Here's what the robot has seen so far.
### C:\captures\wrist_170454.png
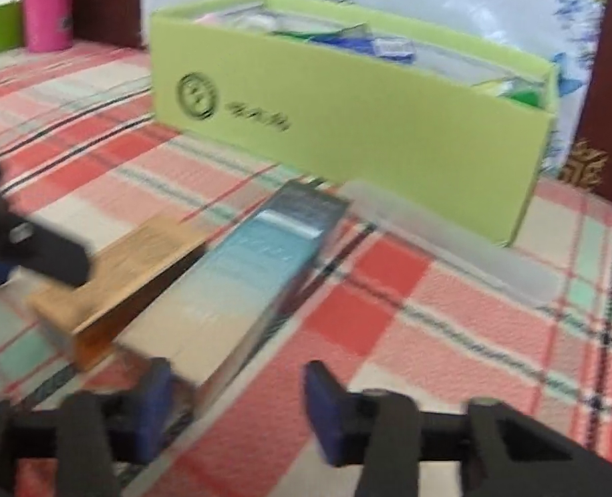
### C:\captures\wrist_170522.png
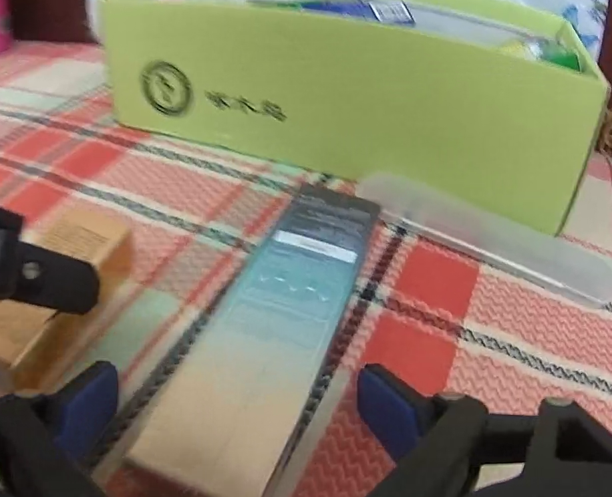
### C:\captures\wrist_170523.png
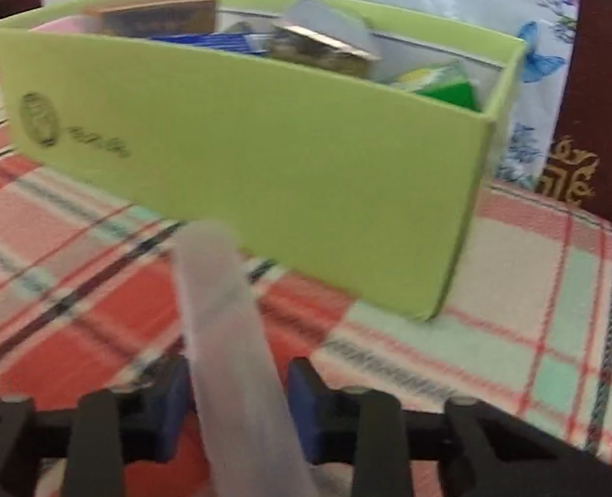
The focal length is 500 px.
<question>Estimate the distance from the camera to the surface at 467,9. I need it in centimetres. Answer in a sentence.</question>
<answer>That's 26.6 centimetres.</answer>
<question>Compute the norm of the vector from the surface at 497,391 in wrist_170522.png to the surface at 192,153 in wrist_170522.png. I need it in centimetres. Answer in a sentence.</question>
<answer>I'd say 20.5 centimetres.</answer>
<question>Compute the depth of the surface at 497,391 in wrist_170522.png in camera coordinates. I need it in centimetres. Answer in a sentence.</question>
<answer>That's 17.0 centimetres.</answer>
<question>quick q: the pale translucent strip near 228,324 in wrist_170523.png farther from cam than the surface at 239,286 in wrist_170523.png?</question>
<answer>no</answer>
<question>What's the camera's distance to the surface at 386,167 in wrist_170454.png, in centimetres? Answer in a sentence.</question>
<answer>I'd estimate 29.3 centimetres.</answer>
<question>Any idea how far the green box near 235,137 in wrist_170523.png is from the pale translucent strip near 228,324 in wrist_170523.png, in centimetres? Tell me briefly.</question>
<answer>7.8 centimetres or so.</answer>
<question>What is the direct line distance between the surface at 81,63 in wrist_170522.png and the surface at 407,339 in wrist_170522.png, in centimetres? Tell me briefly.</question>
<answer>Approximately 39.1 centimetres.</answer>
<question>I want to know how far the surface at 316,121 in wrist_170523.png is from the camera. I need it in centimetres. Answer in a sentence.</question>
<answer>The surface at 316,121 in wrist_170523.png sits about 16.7 centimetres away.</answer>
